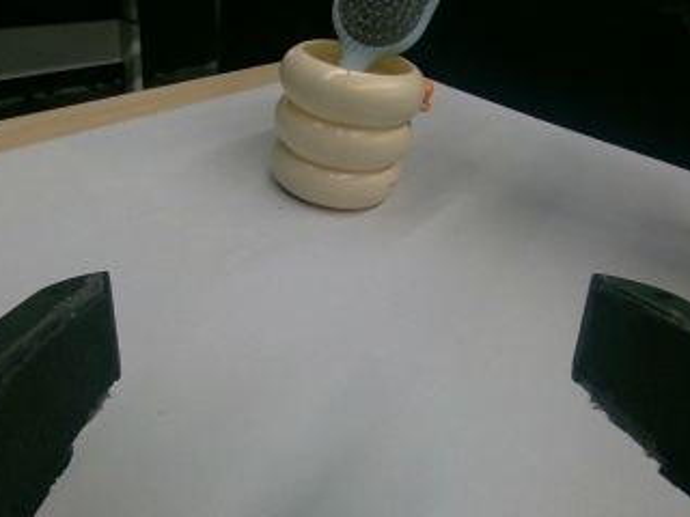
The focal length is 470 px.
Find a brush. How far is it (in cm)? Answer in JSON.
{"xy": [380, 22], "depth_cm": 31.1}
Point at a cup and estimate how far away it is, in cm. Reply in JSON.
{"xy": [343, 123], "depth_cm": 30.6}
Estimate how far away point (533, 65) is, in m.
0.645
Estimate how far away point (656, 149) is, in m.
0.595
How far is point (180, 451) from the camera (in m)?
0.188
